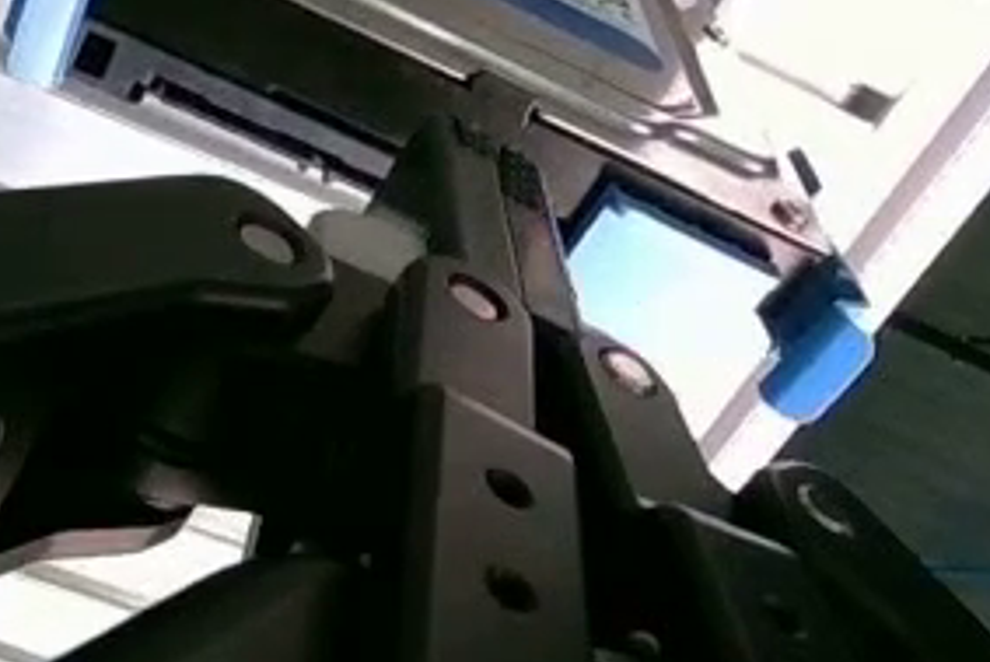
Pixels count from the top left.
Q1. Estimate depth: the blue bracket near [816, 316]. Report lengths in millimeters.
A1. Its depth is about 180mm.

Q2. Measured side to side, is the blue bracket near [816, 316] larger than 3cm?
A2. no

